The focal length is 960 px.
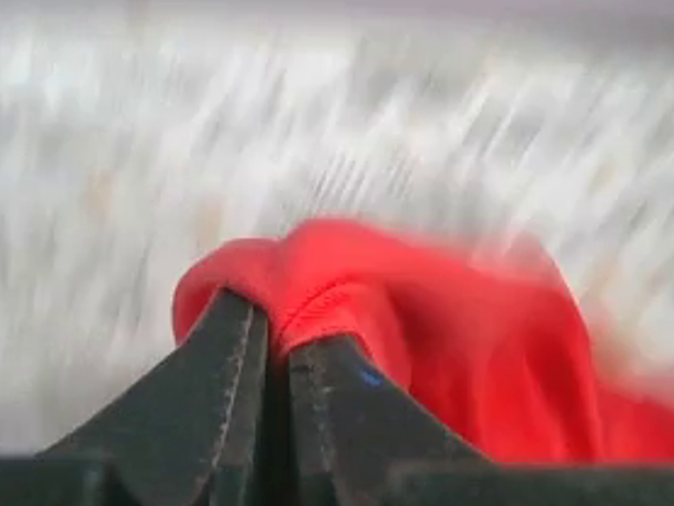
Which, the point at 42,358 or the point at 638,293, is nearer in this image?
the point at 42,358

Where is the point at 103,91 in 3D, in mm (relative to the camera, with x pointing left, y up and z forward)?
(124, 86, 496)

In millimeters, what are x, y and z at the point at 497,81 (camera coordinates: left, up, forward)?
(-95, 103, 569)

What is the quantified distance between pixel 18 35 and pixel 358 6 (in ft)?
0.64

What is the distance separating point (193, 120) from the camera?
0.51 m

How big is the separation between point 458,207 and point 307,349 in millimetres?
435

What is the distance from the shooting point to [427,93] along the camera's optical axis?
553mm

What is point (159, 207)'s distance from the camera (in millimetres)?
486

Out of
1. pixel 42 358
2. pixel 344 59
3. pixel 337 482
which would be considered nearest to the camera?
pixel 337 482

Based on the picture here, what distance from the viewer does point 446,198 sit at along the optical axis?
53.5 centimetres

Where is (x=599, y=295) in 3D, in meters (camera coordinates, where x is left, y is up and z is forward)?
(-0.146, -0.023, 0.544)

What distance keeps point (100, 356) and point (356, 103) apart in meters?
0.20

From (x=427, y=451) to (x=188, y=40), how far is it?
467mm

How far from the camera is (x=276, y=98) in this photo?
1.719 feet

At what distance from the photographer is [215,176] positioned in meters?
0.50

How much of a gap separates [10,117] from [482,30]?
0.28 meters

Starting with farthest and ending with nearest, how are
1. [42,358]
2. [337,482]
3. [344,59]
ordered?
[344,59] > [42,358] > [337,482]

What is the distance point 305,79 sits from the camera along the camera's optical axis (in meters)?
0.53

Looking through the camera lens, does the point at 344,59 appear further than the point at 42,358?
Yes

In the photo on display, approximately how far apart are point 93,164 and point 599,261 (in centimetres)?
28.6

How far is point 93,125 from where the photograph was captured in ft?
1.60

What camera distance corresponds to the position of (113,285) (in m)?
0.47
